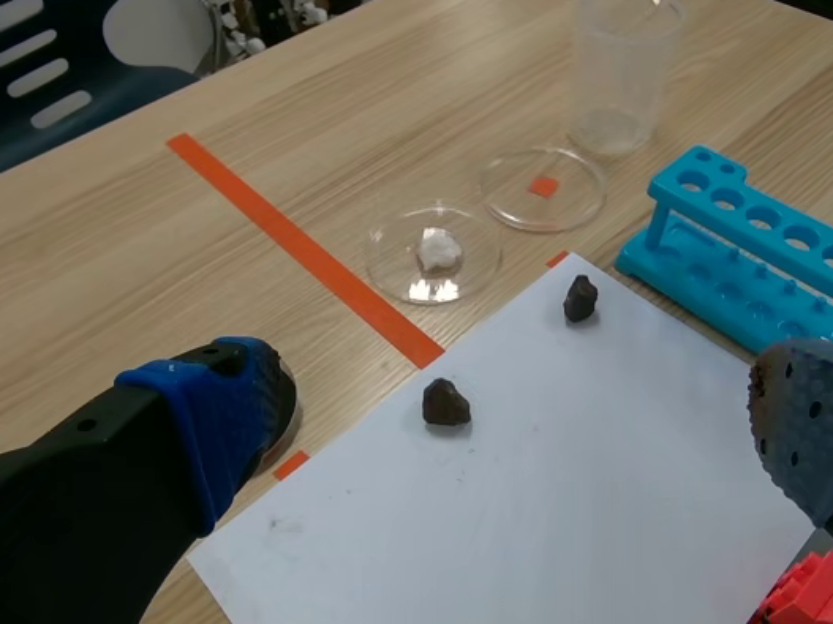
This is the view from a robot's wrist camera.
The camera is 31 cm above the tabletop.
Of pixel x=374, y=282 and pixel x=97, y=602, pixel x=97, y=602 is higher.
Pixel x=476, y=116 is 0 cm above the tabletop.
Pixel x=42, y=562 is 24 cm above the tabletop.
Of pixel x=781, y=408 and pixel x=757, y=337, pixel x=781, y=408 is higher.
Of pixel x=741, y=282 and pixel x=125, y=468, pixel x=741, y=282 is lower.
